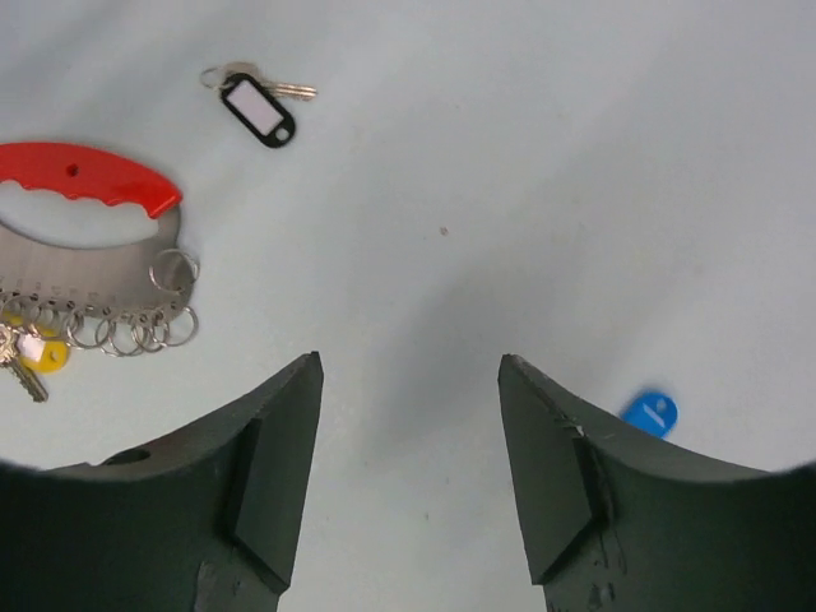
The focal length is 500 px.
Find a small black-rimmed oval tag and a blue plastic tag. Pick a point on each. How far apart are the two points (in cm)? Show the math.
Small black-rimmed oval tag: pixel (245, 96), depth ≈ 26.5 cm
Blue plastic tag: pixel (653, 411), depth ≈ 24.3 cm
Gap across the image ≈ 26.4 cm
Depth gap = 26.5 − 24.3 = 2.2 cm
Distance = √(gap across the image² + depth gap²) = √(26.4² + 2.2²) = 26.5 cm
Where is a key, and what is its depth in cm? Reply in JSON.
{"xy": [9, 356], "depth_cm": 25.7}
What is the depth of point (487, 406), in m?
0.251
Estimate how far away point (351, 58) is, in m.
0.268
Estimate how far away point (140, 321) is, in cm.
25.9
